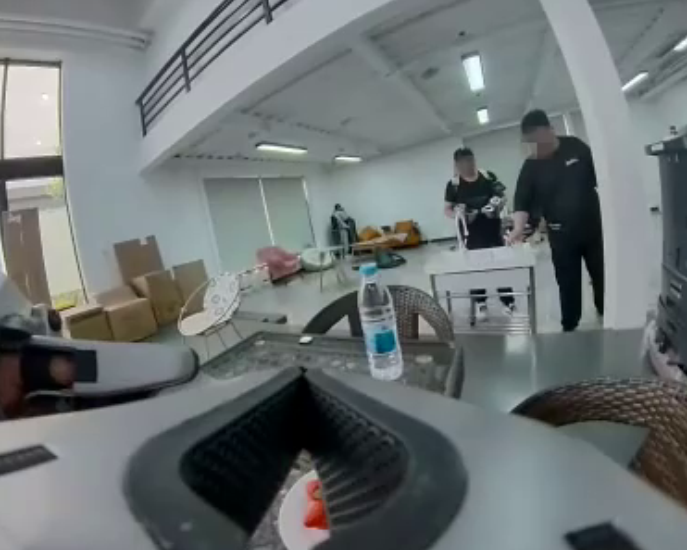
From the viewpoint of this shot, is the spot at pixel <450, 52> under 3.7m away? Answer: yes
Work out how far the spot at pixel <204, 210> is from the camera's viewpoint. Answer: 4.3m
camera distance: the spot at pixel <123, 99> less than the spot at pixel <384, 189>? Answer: yes
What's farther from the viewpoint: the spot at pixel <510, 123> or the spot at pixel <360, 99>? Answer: the spot at pixel <510, 123>
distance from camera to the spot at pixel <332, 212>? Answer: 7.1m
